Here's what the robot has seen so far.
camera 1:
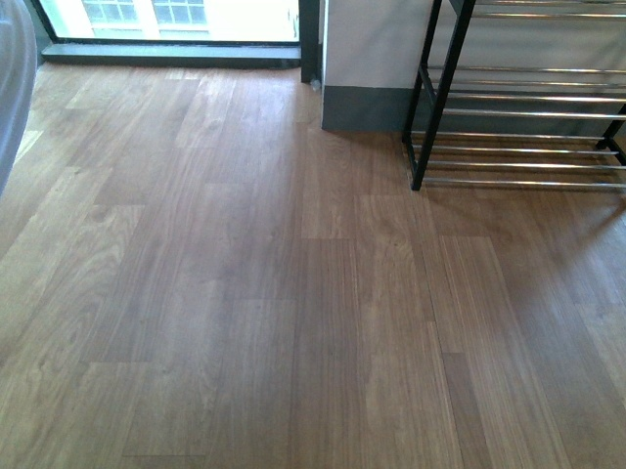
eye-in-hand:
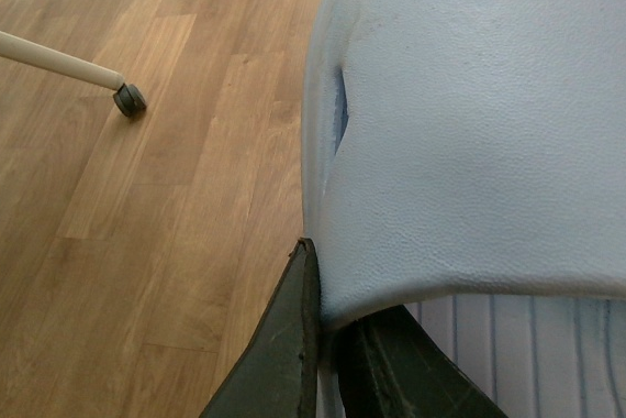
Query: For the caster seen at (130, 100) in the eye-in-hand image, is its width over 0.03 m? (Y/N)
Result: Y
